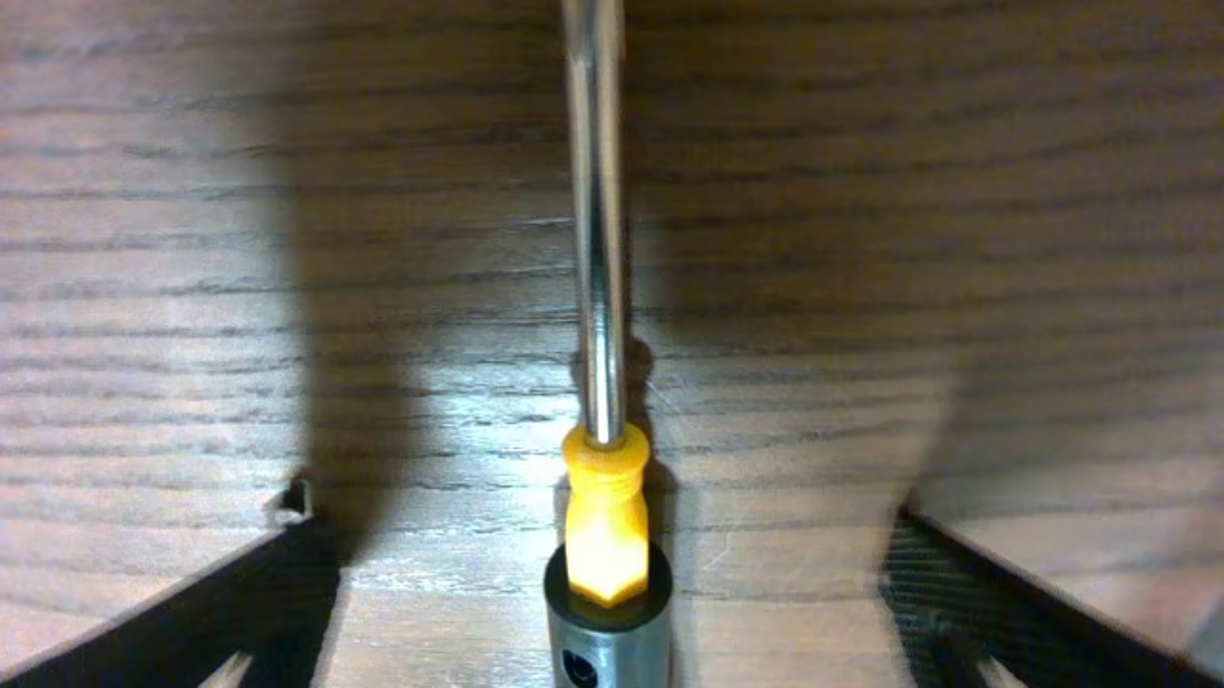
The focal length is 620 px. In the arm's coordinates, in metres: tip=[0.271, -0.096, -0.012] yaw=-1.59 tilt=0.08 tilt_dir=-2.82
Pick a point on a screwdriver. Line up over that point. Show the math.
Screwdriver: at (609, 572)
Spot straight below the gripper: (604, 568)
Error right in the image ~ 0.001 m
Error up in the image ~ 0.013 m
Image right, in the arm's axes = (cos(yaw), sin(yaw)) = (cos(-1.59), sin(-1.59)) = (-0.019, -1.000)
Image up, in the arm's axes = (-sin(yaw), cos(yaw)) = (1.000, -0.019)
Move = error right * image right + error up * image up = 0.001 * (-0.019, -1.000) + 0.013 * (1.000, -0.019) = (0.013, -0.001) m
New position = tip + move = (0.271, -0.096) + (0.013, -0.001) = (0.284, -0.097) m
Length of the move = sqrt(0.013**2 + (-0.001)**2) = 0.013 m
Lined up before moving (within 0.02 m)? 0.013 < 0.02, so yes
